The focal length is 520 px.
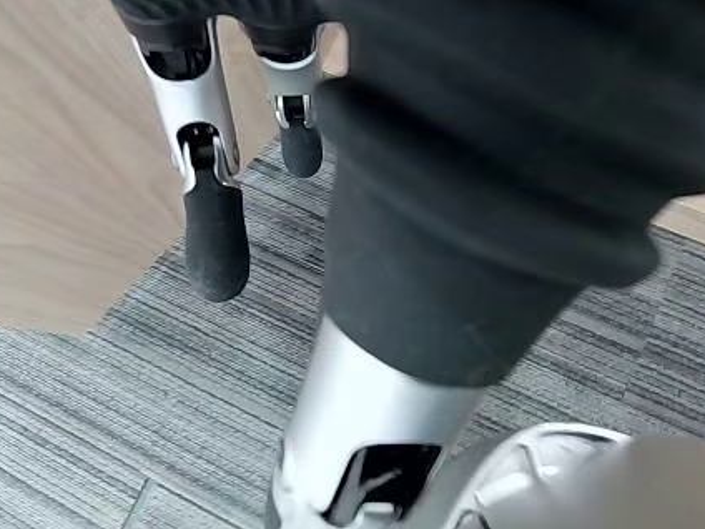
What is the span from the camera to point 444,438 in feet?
0.245

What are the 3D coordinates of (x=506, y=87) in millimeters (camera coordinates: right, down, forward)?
(14, -16, 49)

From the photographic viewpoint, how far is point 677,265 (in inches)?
24.00

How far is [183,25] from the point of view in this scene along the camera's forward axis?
114 millimetres

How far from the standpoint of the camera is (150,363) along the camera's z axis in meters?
0.616

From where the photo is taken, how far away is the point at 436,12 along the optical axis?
4.9 cm

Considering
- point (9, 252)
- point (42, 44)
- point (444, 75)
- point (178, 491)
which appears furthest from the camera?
point (178, 491)

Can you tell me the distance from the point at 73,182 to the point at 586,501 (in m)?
0.436

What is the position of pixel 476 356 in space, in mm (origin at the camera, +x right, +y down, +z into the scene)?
(15, 11, 64)

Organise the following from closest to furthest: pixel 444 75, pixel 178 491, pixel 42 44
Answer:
pixel 444 75
pixel 42 44
pixel 178 491

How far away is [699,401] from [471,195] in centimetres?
65.6

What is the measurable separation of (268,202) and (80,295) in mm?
239

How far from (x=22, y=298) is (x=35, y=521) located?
0.297m

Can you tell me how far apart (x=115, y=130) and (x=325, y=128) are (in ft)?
1.395

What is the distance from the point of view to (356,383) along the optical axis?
69 mm

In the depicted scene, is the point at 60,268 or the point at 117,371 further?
the point at 117,371

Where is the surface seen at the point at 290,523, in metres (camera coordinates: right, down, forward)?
(-0.011, 0.044, 0.087)

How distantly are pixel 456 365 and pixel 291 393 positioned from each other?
0.558m

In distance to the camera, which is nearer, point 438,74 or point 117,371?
point 438,74

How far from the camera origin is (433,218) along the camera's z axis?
55 mm

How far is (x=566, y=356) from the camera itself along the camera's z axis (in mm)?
593

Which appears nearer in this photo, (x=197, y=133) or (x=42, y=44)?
(x=197, y=133)

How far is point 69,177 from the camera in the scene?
1.386 feet
